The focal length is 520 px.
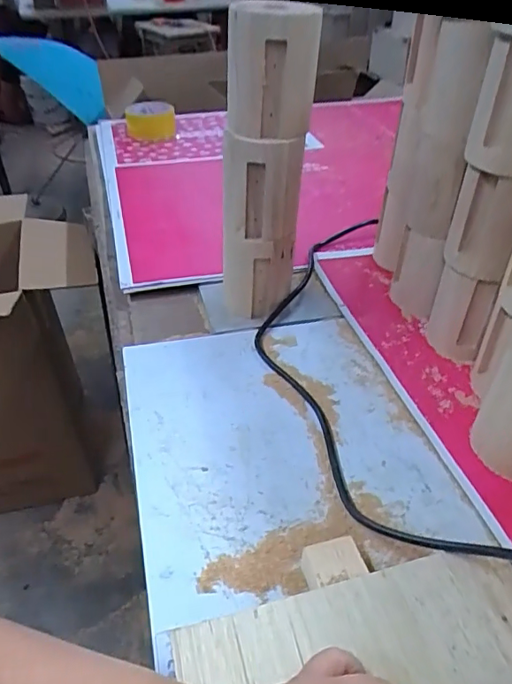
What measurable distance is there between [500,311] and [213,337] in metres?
0.291

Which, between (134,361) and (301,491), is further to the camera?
(134,361)

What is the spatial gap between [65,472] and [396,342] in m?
0.811

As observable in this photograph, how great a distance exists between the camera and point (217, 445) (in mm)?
458

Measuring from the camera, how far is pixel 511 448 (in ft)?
1.424

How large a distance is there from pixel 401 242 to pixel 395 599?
42.2 centimetres

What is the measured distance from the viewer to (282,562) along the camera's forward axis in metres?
0.377

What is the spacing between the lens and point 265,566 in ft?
1.225

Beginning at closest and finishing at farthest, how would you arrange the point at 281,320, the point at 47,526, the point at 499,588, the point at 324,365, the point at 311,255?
the point at 499,588, the point at 324,365, the point at 281,320, the point at 311,255, the point at 47,526

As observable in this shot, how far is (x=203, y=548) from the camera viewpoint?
383mm

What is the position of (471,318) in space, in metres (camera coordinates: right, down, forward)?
(0.220, -0.024, 0.539)

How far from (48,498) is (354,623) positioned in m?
1.009

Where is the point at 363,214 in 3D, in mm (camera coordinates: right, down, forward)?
(184, -217, 902)

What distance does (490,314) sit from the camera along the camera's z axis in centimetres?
51.2

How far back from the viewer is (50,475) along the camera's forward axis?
1.098 m

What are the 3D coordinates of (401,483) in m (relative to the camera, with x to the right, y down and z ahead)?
(0.122, 0.118, 0.437)

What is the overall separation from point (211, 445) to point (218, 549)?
0.098 metres

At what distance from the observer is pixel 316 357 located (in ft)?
1.844

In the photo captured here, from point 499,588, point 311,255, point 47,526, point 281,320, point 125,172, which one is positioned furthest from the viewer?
point 47,526

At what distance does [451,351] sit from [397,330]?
0.065 metres

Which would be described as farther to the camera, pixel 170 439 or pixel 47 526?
pixel 47 526

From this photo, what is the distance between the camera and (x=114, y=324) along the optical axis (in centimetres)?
64.5

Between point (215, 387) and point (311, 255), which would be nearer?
point (215, 387)
